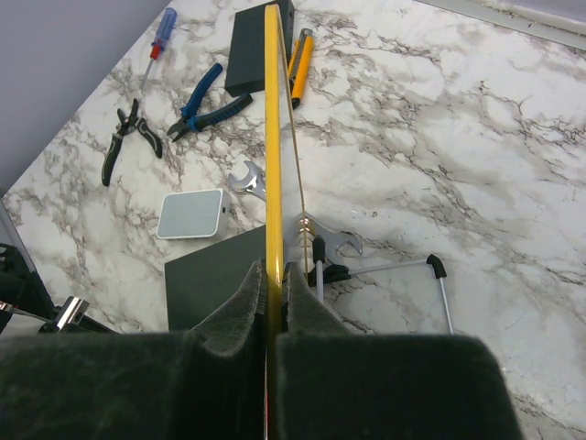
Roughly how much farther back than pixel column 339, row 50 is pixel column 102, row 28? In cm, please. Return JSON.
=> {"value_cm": 19.1}
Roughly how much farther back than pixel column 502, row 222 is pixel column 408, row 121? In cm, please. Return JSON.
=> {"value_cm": 7.8}
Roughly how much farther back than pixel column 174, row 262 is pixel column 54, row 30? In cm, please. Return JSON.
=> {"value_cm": 19.5}
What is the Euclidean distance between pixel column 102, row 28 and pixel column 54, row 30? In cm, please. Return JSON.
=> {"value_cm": 8.5}
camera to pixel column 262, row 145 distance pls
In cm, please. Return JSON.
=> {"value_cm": 52.1}
